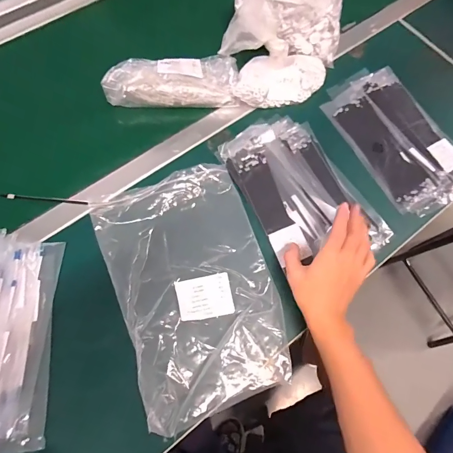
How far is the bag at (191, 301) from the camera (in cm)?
47.1
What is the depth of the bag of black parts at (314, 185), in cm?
52.3
